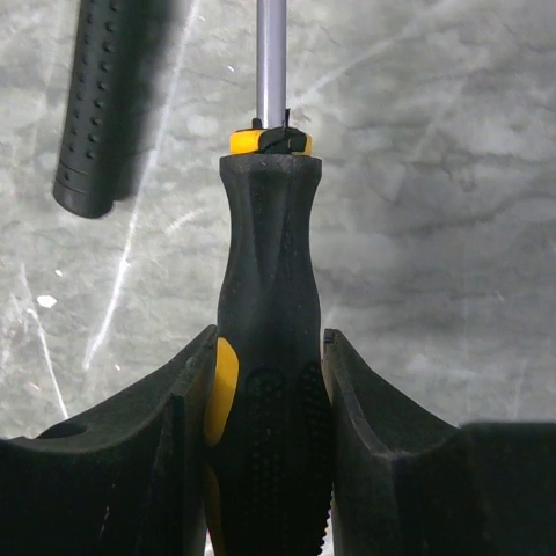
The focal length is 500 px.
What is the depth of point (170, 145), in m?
0.160
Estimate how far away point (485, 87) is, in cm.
13.5
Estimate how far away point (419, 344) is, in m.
0.171
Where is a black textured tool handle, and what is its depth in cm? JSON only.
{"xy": [123, 28], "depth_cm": 13.4}
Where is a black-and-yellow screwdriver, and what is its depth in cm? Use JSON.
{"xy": [269, 414], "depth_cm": 9.8}
